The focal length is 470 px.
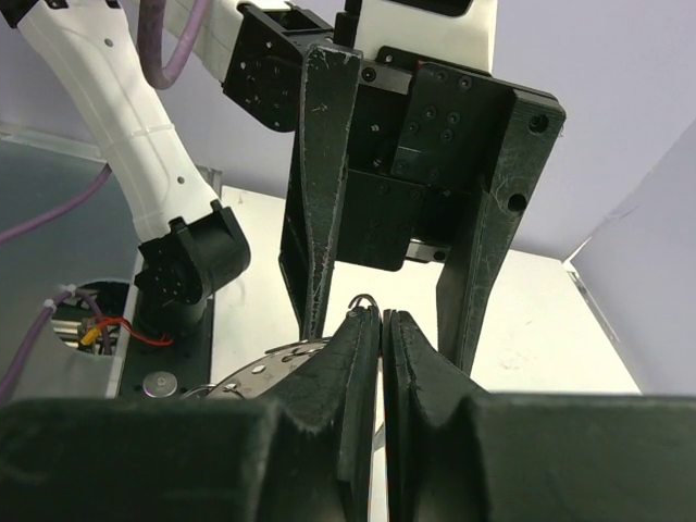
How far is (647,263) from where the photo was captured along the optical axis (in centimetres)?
83.6

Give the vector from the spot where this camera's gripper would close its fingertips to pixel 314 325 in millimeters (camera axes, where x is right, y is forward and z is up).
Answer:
(-22, 19, -5)

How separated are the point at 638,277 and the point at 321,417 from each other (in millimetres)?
960

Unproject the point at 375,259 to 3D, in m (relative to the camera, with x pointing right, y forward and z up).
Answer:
(0.014, 0.229, 0.001)

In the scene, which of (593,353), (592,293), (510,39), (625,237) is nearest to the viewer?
(510,39)

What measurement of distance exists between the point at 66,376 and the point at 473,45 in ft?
1.46

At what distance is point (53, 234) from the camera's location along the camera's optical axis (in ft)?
1.81

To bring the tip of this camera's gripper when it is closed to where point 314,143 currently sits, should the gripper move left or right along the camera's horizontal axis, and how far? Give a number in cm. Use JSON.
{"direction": "left", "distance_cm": 2.2}

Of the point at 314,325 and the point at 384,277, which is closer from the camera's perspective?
the point at 314,325

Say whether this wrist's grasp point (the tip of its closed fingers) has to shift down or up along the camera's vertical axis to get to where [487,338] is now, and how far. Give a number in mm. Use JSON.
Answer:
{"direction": "down", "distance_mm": 102}

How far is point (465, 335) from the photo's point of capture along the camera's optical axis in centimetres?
17.2

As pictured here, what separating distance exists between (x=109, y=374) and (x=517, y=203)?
42.2 centimetres

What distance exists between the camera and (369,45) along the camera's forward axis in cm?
18.5

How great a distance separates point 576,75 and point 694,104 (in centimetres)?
25.3

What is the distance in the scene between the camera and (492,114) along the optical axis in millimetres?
187

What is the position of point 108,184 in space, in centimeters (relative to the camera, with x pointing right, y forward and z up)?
(-30.9, 63.8, 9.9)

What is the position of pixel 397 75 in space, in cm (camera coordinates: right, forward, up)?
(2.0, 18.4, 7.3)

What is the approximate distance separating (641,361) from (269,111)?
833 millimetres

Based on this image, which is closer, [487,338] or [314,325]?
[314,325]

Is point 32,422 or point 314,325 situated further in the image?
point 314,325

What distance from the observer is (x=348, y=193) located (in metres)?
0.21

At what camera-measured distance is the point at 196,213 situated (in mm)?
430

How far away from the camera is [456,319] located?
0.18m

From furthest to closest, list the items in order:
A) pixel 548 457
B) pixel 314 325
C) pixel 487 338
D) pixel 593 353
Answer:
pixel 593 353 → pixel 487 338 → pixel 314 325 → pixel 548 457

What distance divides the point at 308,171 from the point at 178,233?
0.27 meters

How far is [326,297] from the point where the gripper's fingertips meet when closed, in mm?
27

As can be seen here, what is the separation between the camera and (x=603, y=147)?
2.611 feet
